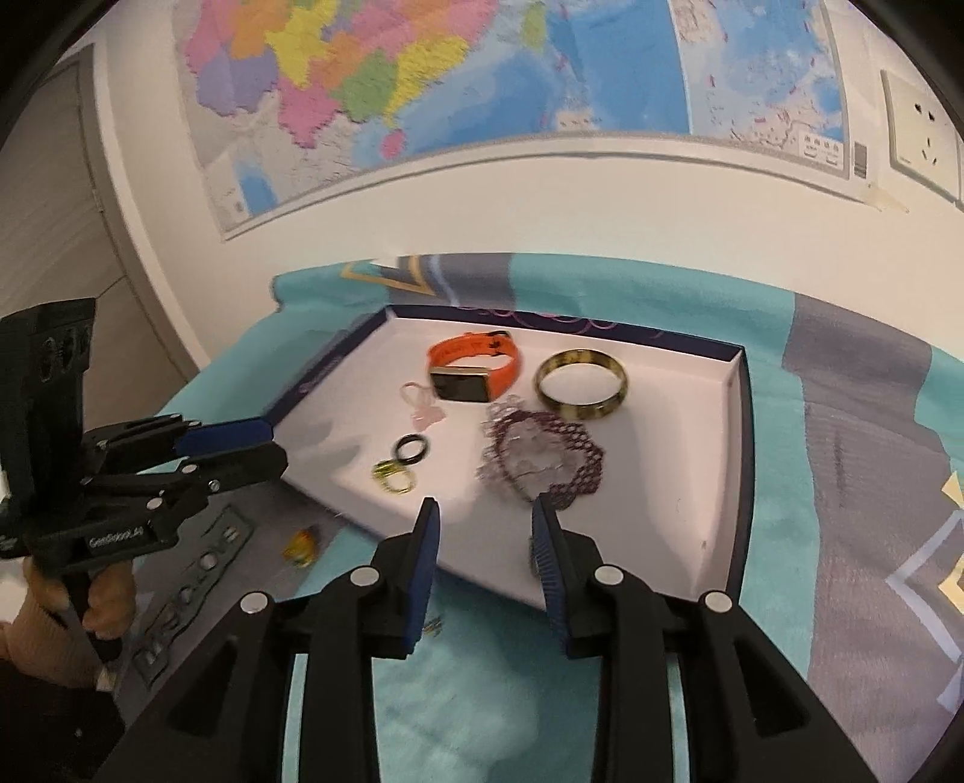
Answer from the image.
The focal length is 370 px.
Does the orange watch seen at column 463, row 384 measure wider than 3 cm across?
A: Yes
B: No
Answer: A
Guess how far the orange watch seen at column 463, row 384 is from the lens.
A: 23.9 cm
B: 11.9 cm
Answer: A
